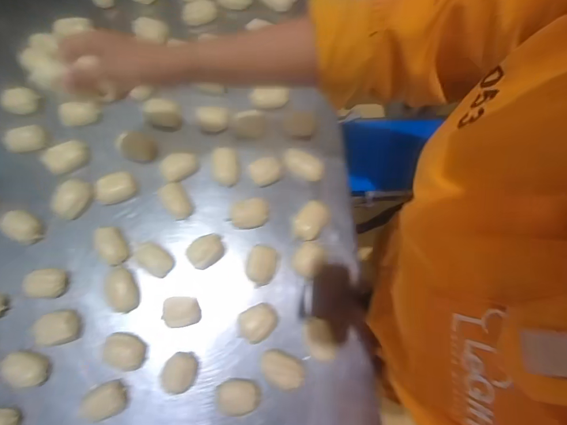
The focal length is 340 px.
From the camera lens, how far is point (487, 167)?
0.811ft

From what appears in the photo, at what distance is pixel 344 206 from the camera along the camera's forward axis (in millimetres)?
594

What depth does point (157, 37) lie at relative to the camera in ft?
2.072

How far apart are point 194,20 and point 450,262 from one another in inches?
25.06

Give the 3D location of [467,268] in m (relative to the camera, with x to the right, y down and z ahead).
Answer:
(0.118, 0.036, 0.237)

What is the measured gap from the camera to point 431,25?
307mm

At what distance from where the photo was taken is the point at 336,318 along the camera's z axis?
52.9 centimetres

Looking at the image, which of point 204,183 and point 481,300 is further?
point 204,183

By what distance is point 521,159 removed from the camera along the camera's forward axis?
227mm

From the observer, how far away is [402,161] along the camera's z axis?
0.715m

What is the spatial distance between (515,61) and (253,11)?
1.782ft

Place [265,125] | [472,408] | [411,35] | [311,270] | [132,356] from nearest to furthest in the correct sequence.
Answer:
[472,408]
[411,35]
[132,356]
[311,270]
[265,125]

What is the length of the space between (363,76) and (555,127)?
0.680ft

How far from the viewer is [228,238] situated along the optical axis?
56.3cm

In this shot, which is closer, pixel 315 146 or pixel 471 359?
pixel 471 359

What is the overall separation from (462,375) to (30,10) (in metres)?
0.951

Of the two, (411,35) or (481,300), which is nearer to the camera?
(481,300)

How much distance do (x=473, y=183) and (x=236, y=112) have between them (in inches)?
16.40

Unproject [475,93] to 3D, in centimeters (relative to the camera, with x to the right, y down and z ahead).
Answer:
(15.7, -9.9, 30.2)

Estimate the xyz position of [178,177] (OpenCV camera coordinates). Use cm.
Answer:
(-17.6, -5.9, 55.4)

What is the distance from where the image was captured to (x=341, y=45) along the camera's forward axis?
1.196 ft

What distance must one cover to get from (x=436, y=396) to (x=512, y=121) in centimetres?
19.6

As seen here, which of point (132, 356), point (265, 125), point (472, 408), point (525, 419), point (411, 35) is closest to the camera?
point (525, 419)
